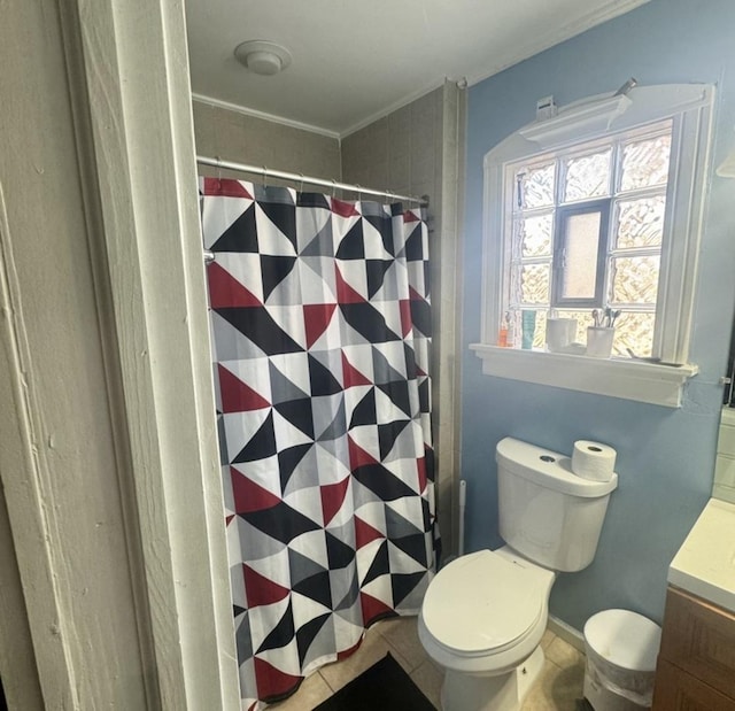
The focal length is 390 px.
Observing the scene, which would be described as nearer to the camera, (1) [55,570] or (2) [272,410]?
(1) [55,570]

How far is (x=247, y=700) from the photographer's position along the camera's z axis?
139 cm

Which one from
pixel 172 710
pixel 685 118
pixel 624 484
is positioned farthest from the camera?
pixel 624 484

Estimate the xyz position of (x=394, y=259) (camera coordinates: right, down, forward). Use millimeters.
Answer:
(114, -408, 1666)

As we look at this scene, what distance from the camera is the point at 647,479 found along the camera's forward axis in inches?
53.6

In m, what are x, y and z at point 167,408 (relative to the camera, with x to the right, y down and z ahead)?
(-0.18, 0.05, 0.36)

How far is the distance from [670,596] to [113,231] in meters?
1.36

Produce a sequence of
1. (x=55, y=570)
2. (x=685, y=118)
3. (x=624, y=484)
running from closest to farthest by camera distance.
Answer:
(x=55, y=570) < (x=685, y=118) < (x=624, y=484)

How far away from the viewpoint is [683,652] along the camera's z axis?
3.15ft

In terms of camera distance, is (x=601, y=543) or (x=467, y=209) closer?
(x=601, y=543)

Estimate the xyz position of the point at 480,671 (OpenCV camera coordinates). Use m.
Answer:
(0.33, 0.93, 1.16)

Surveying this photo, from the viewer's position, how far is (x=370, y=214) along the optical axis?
1588 millimetres

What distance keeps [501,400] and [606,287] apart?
610 millimetres

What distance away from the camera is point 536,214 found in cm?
162

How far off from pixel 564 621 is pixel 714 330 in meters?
1.30

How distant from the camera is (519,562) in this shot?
4.97 feet

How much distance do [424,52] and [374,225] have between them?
65cm

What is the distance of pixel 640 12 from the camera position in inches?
47.9

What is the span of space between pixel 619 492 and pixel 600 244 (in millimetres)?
911

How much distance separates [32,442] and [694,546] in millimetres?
1417

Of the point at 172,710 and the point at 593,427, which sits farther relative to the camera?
the point at 593,427

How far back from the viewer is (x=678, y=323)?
1.25 m

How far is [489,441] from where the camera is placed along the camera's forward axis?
5.96 feet
